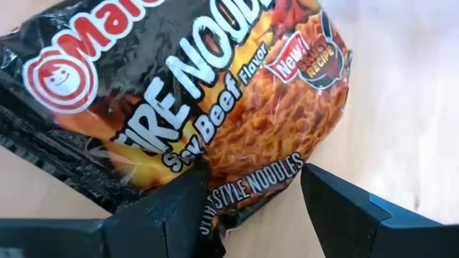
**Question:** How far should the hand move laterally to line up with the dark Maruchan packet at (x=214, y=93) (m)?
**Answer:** Left by 0.016 meters

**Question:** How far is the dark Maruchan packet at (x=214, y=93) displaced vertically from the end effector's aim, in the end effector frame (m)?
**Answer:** Up by 0.039 meters

